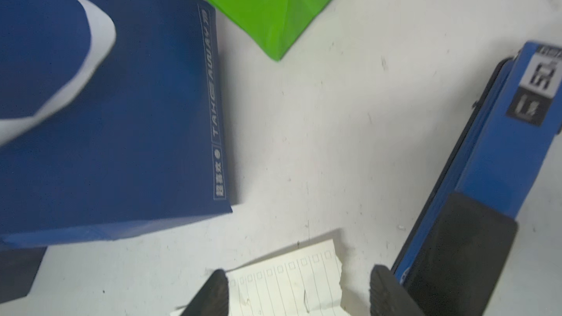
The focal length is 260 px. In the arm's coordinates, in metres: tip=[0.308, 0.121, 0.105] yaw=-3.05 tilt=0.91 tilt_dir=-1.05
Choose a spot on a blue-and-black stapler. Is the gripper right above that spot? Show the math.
Blue-and-black stapler: pixel (497, 150)
Where the gripper would land: (349, 255)
Error right in the picture ~ 0.080 m
Error up in the picture ~ 0.048 m
Picture right, in the arm's axes = (cos(yaw), sin(yaw)) = (cos(-3.05), sin(-3.05)) = (-0.996, -0.091)
Picture up, in the arm's axes = (-sin(yaw), cos(yaw)) = (0.091, -0.996)
Move = error right * picture right + error up * picture up = 0.080 * (-0.996, -0.091) + 0.048 * (0.091, -0.996) = (-0.075, -0.055) m
Target = tip + move = (0.308, 0.121) + (-0.075, -0.055) = (0.233, 0.066) m
Distance to move = sqrt((-0.075)**2 + (-0.055)**2) = 0.093 m
Lined up (within 0.02 m)? 0.093 >= 0.02, so no
